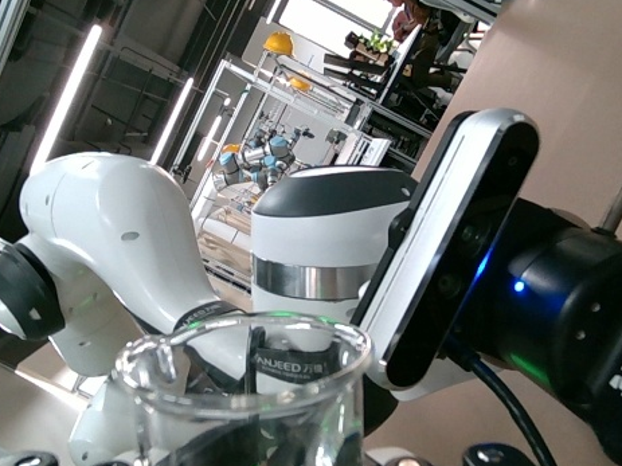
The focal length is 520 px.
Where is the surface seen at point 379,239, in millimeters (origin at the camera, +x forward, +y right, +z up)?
(330, 43, -4)

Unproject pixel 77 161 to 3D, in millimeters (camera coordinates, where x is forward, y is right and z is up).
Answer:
(520, -236, 72)

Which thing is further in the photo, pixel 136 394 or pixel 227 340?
pixel 227 340

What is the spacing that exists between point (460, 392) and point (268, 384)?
0.510 metres

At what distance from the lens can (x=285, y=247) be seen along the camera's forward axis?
13.51 inches

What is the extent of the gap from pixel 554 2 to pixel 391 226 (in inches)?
35.24

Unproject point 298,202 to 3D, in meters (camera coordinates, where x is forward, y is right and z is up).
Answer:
(0.341, -0.008, 0.020)

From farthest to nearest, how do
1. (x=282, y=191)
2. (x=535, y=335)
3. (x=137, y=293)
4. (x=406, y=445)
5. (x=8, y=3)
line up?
1. (x=8, y=3)
2. (x=406, y=445)
3. (x=137, y=293)
4. (x=282, y=191)
5. (x=535, y=335)

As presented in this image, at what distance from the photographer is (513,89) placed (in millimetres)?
929

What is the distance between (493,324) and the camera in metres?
0.261

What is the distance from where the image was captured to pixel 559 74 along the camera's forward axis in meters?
0.758

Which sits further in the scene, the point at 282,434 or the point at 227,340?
the point at 227,340

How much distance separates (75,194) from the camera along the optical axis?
49.5 centimetres

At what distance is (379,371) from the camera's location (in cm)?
23.3

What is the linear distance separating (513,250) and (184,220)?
34.2 centimetres

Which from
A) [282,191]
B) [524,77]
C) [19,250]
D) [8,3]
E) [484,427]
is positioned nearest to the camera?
[282,191]

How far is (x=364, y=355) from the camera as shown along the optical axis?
116mm

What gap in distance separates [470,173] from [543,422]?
305mm

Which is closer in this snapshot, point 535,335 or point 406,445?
point 535,335

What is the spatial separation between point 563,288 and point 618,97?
44.6cm

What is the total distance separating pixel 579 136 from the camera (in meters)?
0.611

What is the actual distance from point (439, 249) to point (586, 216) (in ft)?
1.195

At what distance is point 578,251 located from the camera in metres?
0.240
